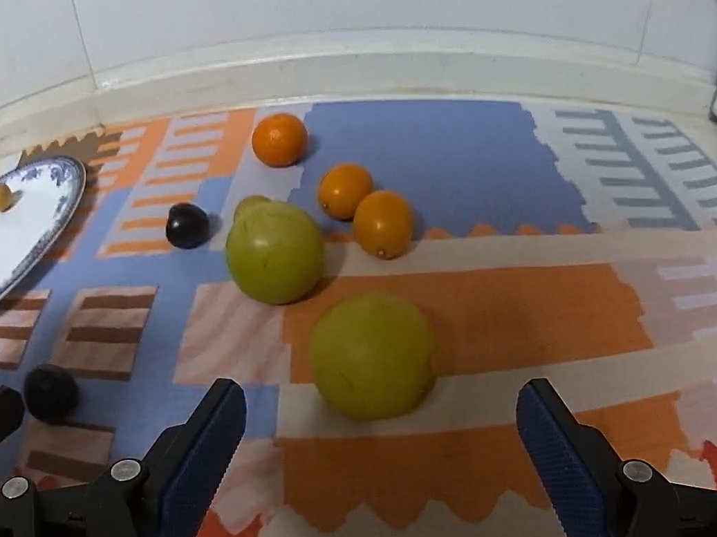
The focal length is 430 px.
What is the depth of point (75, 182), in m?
0.28
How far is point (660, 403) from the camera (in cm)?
16.1
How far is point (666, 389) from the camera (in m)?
0.17
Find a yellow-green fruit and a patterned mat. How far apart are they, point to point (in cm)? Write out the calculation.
Yellow-green fruit: at (373, 354), depth: about 13.9 cm
Patterned mat: at (500, 314), depth: about 20.2 cm
Difference across the image: about 6.1 cm
Depth difference = 20.2 - 13.9 = 6.3 cm
Straight-line distance = sqrt(difference across the image^2 + depth difference^2) = sqrt(6.1^2 + 6.3^2) = 8.8 cm
